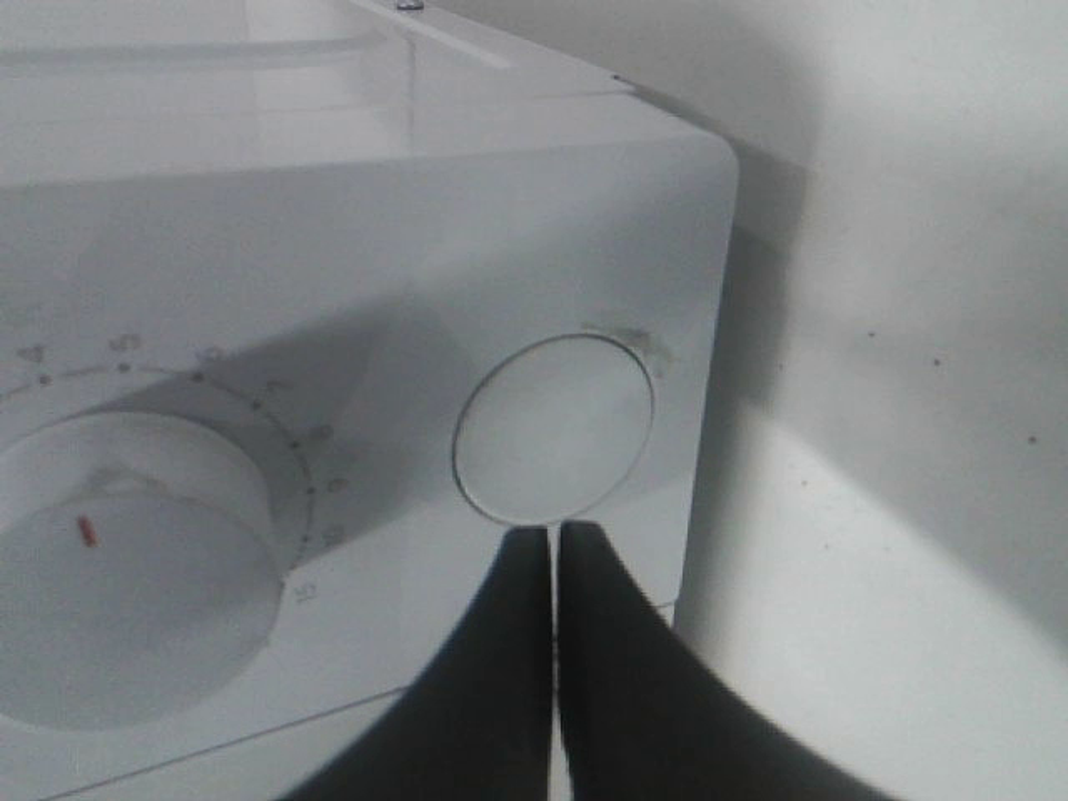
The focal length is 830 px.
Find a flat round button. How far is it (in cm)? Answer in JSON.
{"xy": [553, 416], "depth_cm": 13.0}
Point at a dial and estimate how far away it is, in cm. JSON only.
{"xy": [117, 566], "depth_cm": 9.6}
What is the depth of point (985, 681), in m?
0.112
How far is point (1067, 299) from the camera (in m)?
0.096
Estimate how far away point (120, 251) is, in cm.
9.6
